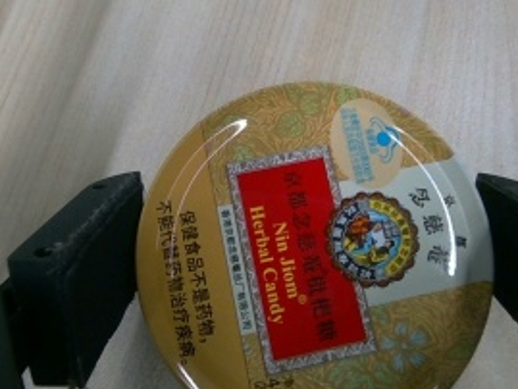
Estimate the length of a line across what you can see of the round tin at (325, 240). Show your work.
True span ≈ 6.2 cm
Endpoints: (137, 240), (490, 240)
Apparent span = 490 - 137 = 353 px
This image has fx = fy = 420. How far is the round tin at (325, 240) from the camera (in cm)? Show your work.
Depth = focal length × true span / apparent span = 420 × 6.2 / 353 = 7.4 cm
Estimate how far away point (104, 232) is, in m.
0.074
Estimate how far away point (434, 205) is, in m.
0.084
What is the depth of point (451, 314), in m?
0.079
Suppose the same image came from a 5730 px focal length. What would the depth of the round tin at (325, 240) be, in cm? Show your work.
Depth = focal length × true span / apparent span = 5730 × 6.2 / 353 = 100.6 cm
